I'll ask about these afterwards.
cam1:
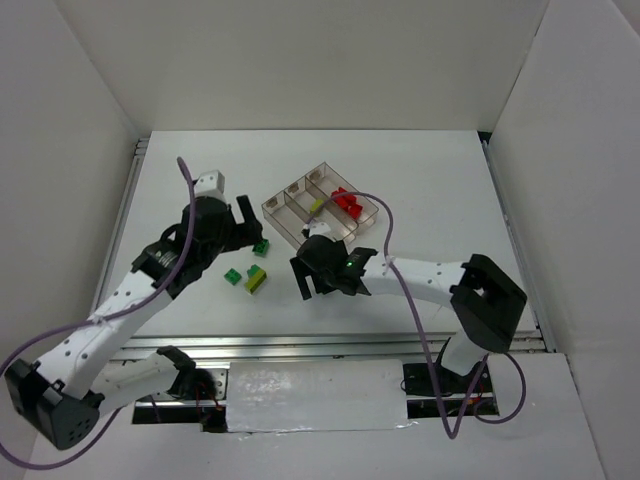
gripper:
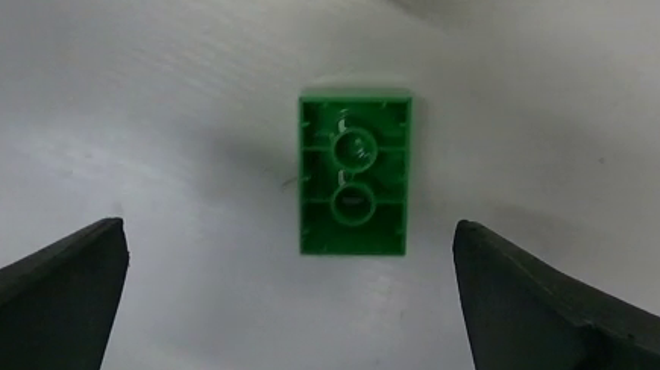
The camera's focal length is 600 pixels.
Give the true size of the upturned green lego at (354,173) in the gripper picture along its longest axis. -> 4.8cm
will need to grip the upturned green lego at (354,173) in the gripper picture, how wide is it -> 3.1cm
